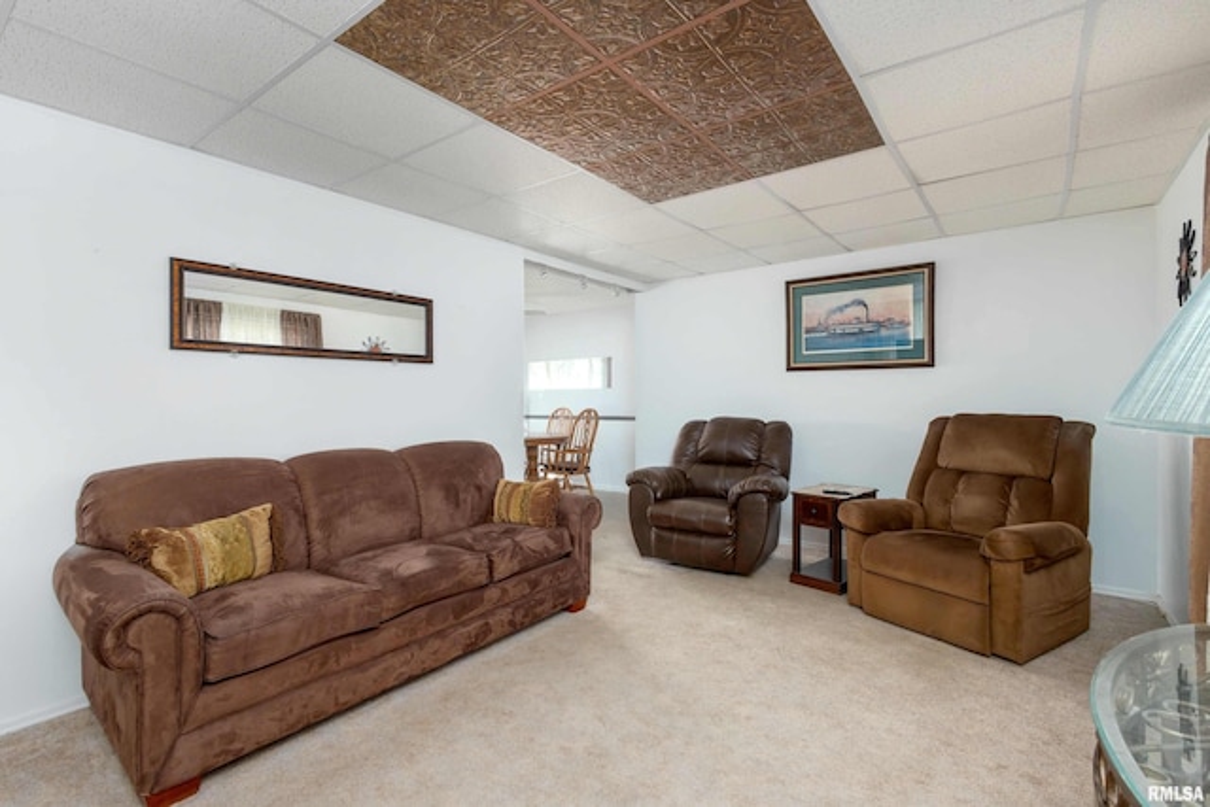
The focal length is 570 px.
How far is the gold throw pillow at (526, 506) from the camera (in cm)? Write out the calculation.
Edges: (492, 503), (559, 503)
Physical span ≈ 37.6 cm
Span in pixels = 559 − 492 = 67 px
Depth = focal length × physical span / span in pixels = 570 × 37.6 / 67 = 319.9 cm
